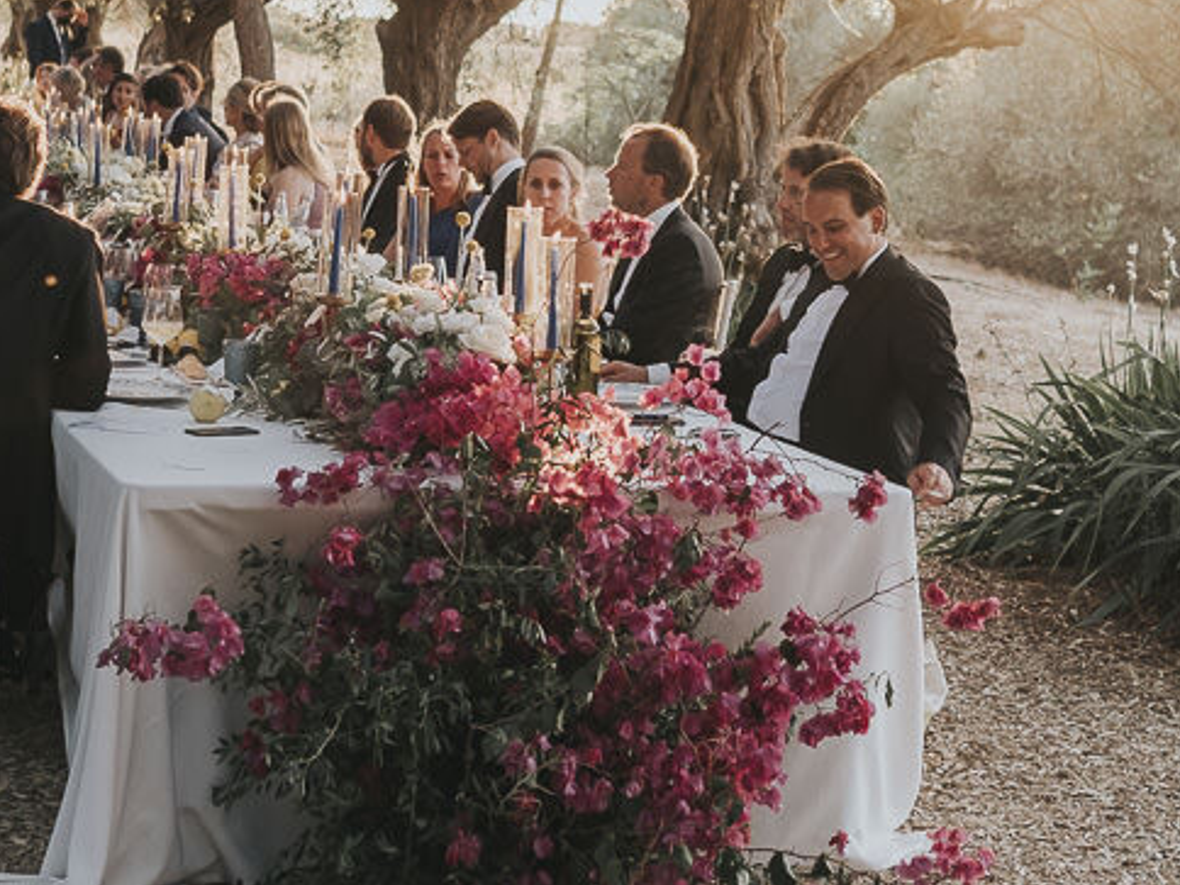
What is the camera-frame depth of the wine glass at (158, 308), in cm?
710.9
